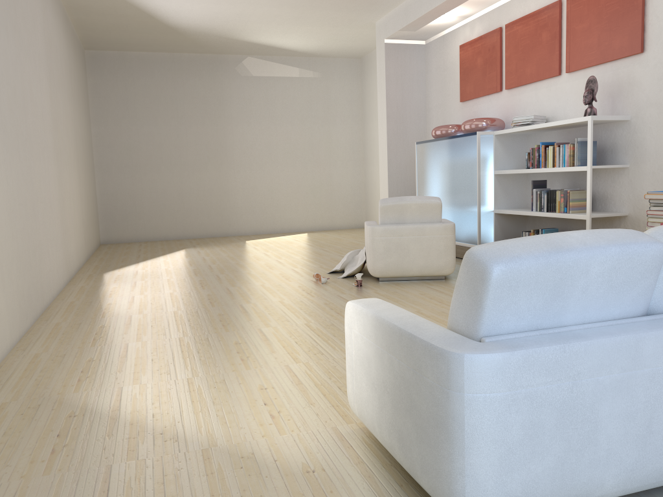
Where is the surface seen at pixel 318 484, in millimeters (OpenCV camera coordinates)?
(-44, 816, 1984)

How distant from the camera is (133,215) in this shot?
11.1 metres

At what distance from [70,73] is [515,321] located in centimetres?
813

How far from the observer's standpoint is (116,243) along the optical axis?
11.0 meters

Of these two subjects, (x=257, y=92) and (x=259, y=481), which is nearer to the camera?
(x=259, y=481)

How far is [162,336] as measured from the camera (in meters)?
4.01

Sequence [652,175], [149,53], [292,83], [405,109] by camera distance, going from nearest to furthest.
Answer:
[652,175] → [405,109] → [149,53] → [292,83]

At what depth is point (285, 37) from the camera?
1010cm

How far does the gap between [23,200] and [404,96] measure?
630 centimetres

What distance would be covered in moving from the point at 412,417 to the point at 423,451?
0.34ft

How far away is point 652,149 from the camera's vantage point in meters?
5.25

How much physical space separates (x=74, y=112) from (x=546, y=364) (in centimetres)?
830

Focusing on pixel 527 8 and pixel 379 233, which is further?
pixel 527 8

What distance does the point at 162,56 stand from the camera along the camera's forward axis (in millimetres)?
10925

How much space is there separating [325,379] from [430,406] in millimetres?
1423

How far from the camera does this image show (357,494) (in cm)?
191

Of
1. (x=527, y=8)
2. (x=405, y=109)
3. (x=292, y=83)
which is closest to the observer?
(x=527, y=8)

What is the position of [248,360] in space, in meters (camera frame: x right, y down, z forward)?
(-0.49, 0.66, 3.41)

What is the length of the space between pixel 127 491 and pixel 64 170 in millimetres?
5734

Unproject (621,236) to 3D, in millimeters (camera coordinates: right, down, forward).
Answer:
(891, -37, 1766)

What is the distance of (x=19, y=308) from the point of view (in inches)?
163

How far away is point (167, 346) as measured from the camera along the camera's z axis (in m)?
3.77
